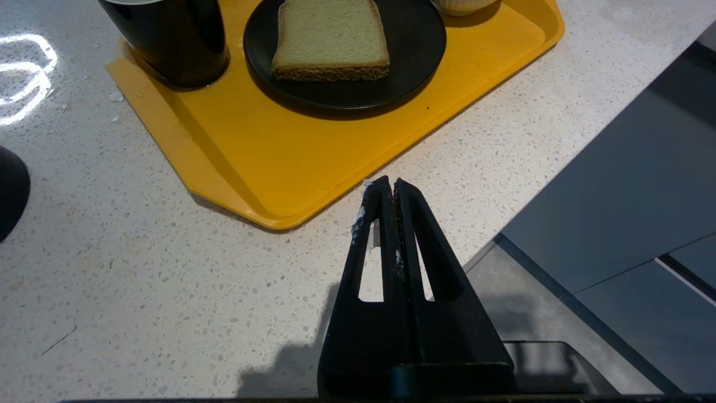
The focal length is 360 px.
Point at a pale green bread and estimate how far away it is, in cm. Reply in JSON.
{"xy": [331, 37], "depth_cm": 35.2}
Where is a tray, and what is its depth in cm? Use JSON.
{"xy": [269, 158], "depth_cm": 31.3}
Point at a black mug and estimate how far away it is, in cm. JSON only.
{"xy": [170, 28], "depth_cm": 28.3}
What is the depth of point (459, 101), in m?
0.33
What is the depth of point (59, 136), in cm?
32.5
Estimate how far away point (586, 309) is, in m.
1.04
